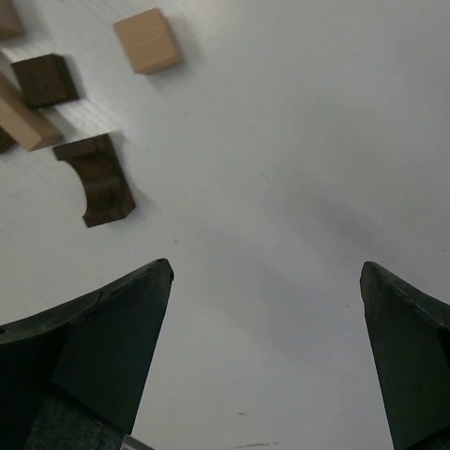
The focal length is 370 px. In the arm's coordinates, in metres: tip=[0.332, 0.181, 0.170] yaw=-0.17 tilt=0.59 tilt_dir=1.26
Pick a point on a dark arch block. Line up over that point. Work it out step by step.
Dark arch block: at (97, 179)
Going straight down, the gripper lands at: (255, 189)
Error right in the picture ≈ -0.114 m
Error up in the picture ≈ 0.015 m
Picture right, in the arm's axes = (cos(yaw), sin(yaw)) = (cos(-0.17), sin(-0.17)) = (0.986, -0.169)
Picture up, in the arm's axes = (-sin(yaw), cos(yaw)) = (0.169, 0.986)
Move = error right × picture right + error up × picture up = -0.114 × (0.986, -0.169) + 0.015 × (0.169, 0.986) = (-0.110, 0.034) m
Goal = tip + move = (0.332, 0.181) + (-0.110, 0.034) = (0.222, 0.215) m
Distance to move = √((-0.110)² + 0.034²) = 0.115 m
Lined up before the move (within 0.02 m)? 0.115 ≥ 0.02, so no
